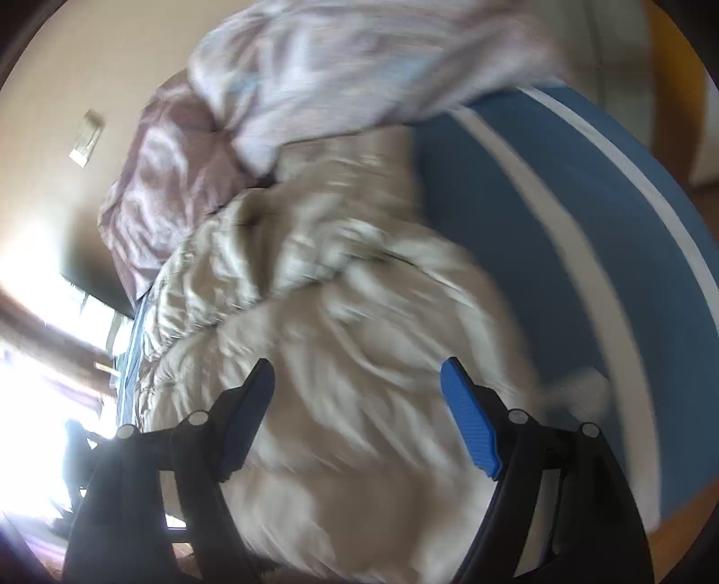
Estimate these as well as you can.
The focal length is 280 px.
Prompt: distance camera the bedspread at <562, 270>
Measure in cm. Digits only.
Response: 17.2

Prompt: Let me know whether the spot at <240, 289> is farther from the camera than 10 cm.
Response: yep

Prompt: the spot at <258, 314> or the spot at <518, 232> nearer to camera
Response: spot at <518, 232>

Prompt: Please report the distance between the lens and the jacket at <342, 342>. Measure in cm. Digits only.
Response: 18.9

Prompt: What depth does the camera see the spot at <206, 432> at in cm? Digits only.
Response: 6.5

Prompt: Which is further into the scene, the spot at <370, 211> or the spot at <445, 490>?
Response: spot at <370, 211>

Prompt: distance camera the spot at <399, 298>
Measure in cm. Digits only.
Response: 18.5

